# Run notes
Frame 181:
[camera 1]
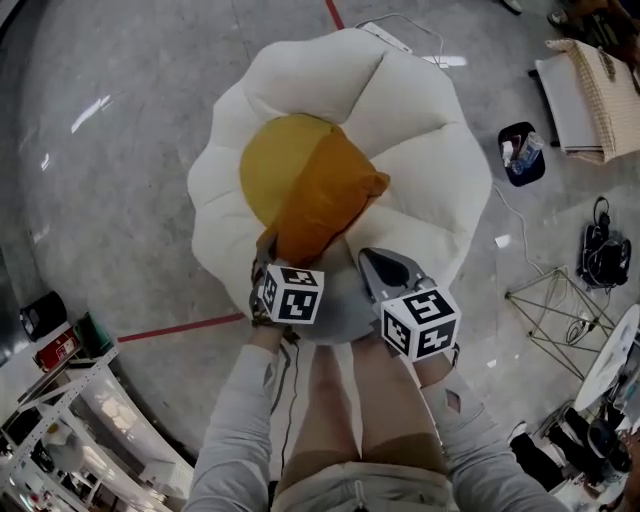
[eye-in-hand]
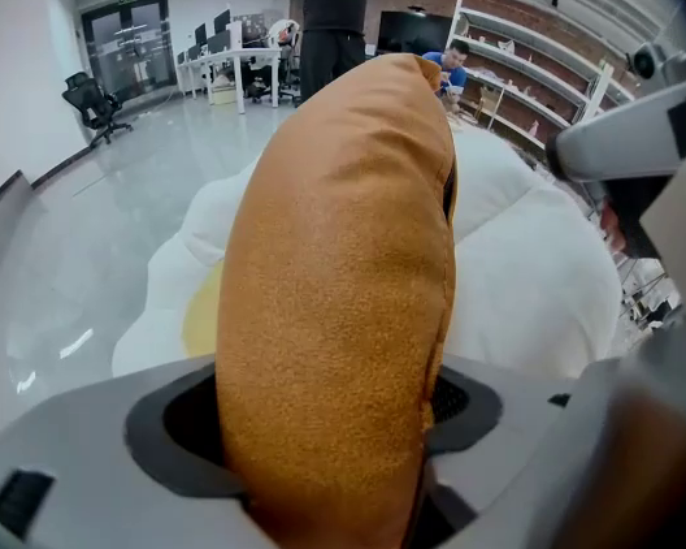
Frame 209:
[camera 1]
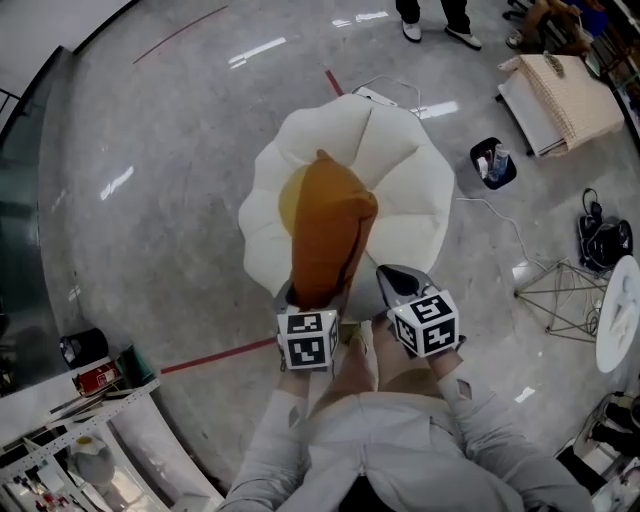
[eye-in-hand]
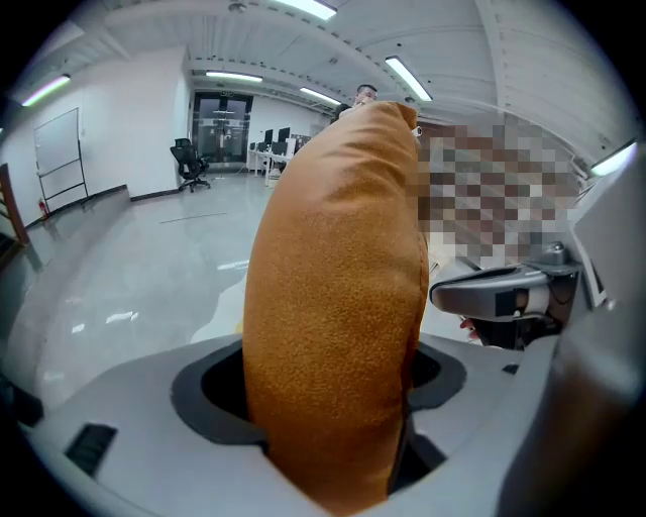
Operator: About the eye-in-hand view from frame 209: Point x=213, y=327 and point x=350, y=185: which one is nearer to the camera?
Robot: point x=350, y=185
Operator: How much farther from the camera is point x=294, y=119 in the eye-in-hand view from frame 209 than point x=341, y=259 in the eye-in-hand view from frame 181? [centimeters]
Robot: 401.3 cm
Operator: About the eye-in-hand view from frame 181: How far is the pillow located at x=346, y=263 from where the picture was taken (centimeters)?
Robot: 7.6 cm
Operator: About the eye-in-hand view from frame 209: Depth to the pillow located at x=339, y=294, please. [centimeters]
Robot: 7.1 cm
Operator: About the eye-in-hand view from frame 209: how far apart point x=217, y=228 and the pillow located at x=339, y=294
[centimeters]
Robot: 186.2 cm
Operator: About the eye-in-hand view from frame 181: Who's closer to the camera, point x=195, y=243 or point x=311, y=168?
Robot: point x=311, y=168
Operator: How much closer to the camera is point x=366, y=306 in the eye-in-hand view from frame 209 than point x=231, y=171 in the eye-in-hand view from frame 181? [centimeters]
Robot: 89.9 cm
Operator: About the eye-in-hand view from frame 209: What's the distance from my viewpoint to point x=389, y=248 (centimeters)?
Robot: 7.6 cm
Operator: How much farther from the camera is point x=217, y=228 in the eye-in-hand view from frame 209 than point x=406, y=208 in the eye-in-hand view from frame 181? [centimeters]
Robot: 139.5 cm
